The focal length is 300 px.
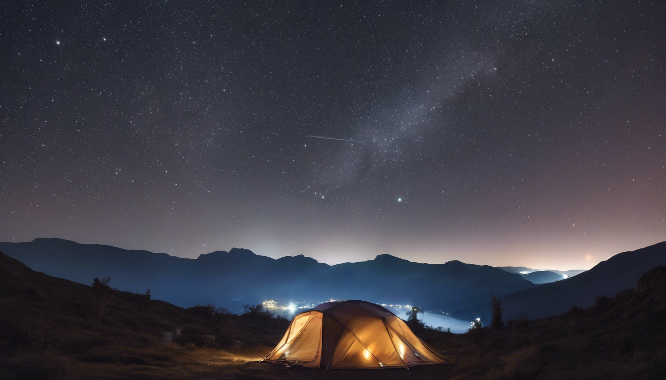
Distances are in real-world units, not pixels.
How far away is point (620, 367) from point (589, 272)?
278ft

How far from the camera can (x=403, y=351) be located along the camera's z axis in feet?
39.8

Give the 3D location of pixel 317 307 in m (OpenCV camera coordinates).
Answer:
(-0.71, 5.36, 13.87)

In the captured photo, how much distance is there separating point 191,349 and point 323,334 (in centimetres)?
617

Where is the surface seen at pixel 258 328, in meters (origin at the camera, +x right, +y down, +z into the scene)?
(-6.29, 11.68, 25.69)

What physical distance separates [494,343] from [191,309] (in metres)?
22.8

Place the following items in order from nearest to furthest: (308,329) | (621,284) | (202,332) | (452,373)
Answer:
(452,373) < (308,329) < (202,332) < (621,284)

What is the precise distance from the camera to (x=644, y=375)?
5.57 m

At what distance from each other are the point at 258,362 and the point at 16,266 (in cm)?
1732

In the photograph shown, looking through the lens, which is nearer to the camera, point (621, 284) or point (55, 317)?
point (55, 317)

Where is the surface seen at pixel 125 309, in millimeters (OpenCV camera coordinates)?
(-12626, 7299, 18500)

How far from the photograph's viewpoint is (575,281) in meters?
70.0

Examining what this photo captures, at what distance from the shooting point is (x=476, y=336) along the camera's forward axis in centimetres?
1809

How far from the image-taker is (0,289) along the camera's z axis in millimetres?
13688

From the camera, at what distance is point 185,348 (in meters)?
13.6

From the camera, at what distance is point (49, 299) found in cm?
1445

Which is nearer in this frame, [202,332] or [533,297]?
[202,332]

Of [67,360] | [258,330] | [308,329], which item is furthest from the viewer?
[258,330]

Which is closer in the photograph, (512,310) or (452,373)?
(452,373)

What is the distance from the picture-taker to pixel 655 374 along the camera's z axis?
5.49 m

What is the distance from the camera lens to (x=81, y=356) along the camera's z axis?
911 centimetres

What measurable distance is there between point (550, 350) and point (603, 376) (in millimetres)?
3926

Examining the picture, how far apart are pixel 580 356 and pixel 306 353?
9078 mm
